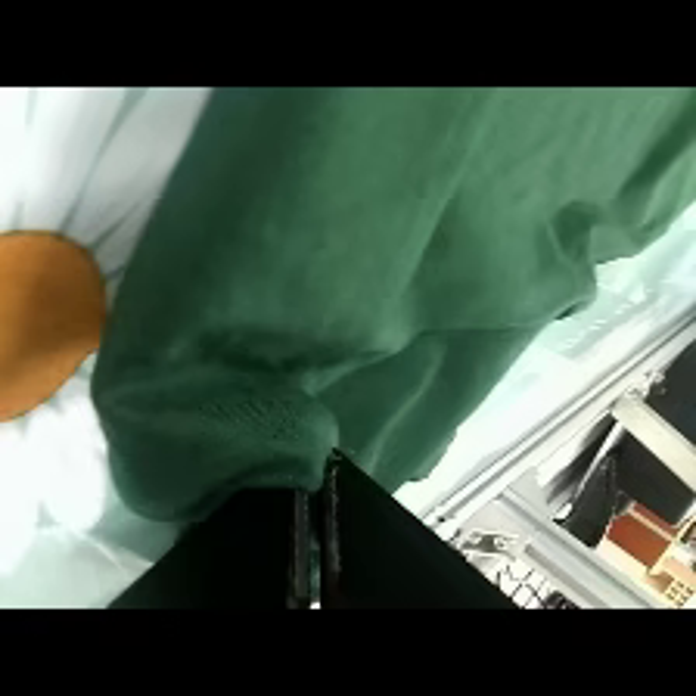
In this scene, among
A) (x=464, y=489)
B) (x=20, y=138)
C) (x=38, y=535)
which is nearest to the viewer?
(x=20, y=138)

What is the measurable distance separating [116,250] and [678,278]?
443 mm

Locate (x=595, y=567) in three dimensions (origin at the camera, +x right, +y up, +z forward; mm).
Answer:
(136, -104, 376)

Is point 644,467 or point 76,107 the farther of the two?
point 644,467

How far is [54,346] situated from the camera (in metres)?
0.13

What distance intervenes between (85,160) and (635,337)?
0.45 metres

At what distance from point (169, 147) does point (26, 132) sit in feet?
0.09

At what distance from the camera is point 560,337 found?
1.205 feet

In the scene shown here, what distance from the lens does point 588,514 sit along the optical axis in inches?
26.91

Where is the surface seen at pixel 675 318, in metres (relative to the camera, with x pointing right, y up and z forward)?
(0.261, 0.031, 0.554)

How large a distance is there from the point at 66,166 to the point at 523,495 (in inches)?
13.56

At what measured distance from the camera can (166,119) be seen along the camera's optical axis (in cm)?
12.4

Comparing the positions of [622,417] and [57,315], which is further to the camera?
[622,417]

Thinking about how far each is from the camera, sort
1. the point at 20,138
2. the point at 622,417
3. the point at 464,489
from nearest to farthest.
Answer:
the point at 20,138 < the point at 464,489 < the point at 622,417

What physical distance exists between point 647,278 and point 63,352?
372 millimetres

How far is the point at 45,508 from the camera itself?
15.6cm

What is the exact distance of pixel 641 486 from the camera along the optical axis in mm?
662

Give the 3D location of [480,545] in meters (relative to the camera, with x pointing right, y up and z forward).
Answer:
(0.082, -0.097, 0.391)

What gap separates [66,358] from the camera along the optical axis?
0.14m

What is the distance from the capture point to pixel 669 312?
1.722 feet

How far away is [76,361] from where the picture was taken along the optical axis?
13.9cm

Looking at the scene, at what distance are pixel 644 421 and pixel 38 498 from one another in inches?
20.76

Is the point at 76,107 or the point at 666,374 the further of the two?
the point at 666,374
